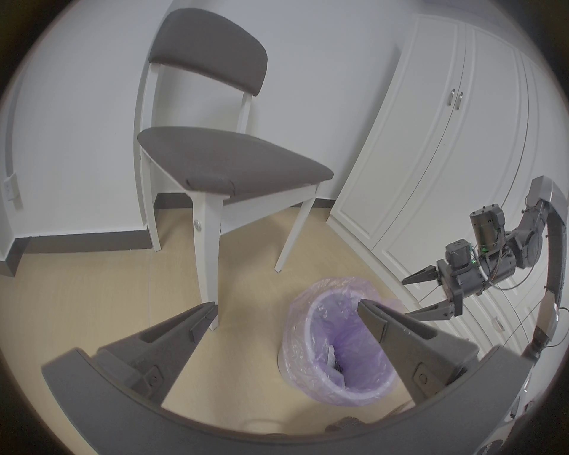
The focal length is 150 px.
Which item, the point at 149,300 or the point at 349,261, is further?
the point at 349,261

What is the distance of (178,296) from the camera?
1.300ft

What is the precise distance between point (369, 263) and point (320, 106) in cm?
97.5

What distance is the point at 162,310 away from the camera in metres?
0.341

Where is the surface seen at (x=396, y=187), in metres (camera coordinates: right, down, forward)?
(0.593, -0.219, 0.682)

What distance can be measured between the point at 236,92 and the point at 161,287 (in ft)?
2.659

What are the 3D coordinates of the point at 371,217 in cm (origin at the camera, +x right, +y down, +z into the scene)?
(51.0, -6.8, 82.2)

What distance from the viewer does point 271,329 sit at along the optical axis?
1.390ft

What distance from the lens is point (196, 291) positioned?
0.436m

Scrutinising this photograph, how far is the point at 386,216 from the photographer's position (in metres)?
0.749

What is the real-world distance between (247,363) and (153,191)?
74.2 cm

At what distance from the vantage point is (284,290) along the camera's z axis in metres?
0.556

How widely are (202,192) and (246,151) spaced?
13.5cm

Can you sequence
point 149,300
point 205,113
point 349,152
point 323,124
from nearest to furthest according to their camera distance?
point 149,300
point 205,113
point 323,124
point 349,152

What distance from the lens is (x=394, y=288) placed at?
72.1 centimetres

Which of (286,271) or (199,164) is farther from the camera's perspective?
(286,271)

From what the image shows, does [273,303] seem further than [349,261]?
No

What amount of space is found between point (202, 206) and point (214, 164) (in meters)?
0.045

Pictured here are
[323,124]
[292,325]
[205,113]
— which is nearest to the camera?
[292,325]

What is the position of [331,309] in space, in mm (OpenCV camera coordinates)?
(104, 177, 305)

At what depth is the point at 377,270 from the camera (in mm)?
813

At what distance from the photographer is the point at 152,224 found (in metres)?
0.413

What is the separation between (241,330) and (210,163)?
444 mm
